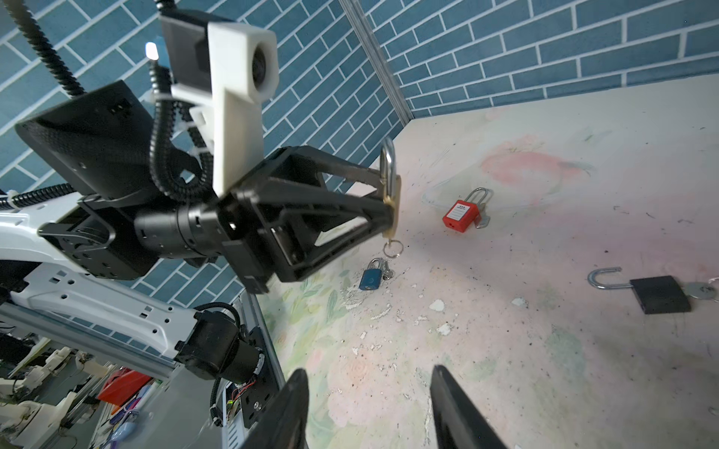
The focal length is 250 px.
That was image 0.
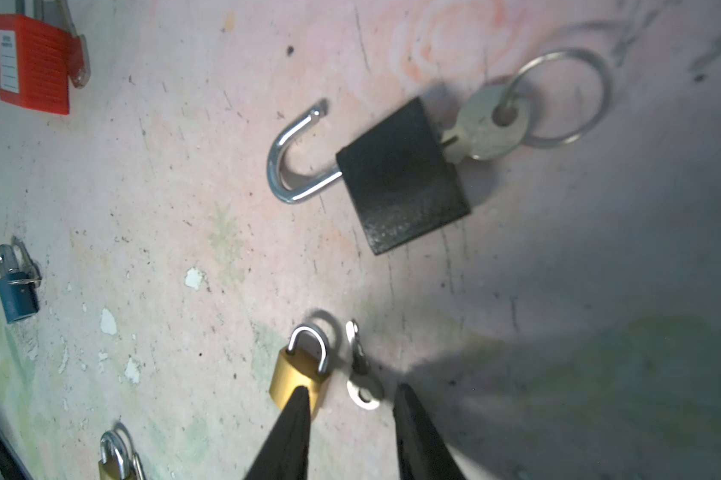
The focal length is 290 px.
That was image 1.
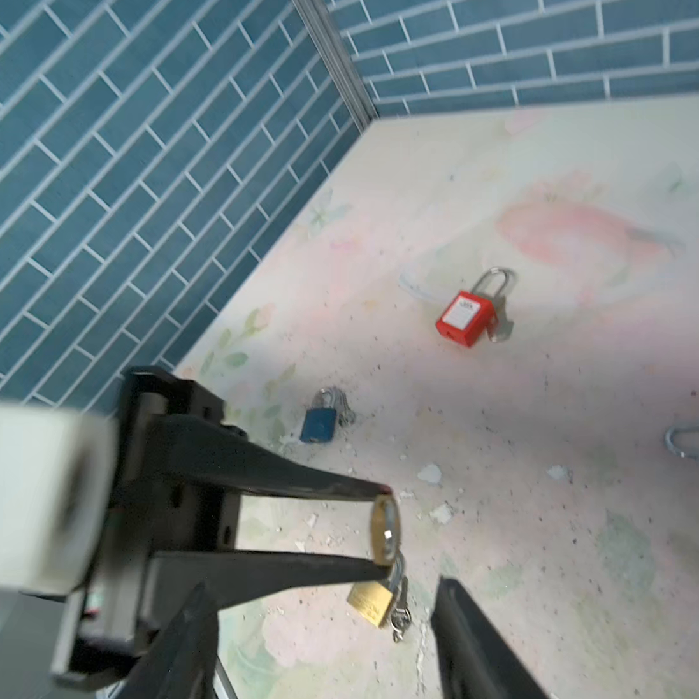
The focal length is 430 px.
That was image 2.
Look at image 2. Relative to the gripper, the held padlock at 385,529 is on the right.
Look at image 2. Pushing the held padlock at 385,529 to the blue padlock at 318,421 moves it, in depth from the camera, farther
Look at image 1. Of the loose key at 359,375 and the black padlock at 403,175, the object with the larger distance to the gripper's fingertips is the black padlock.
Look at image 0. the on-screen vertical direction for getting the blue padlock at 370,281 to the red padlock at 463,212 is up
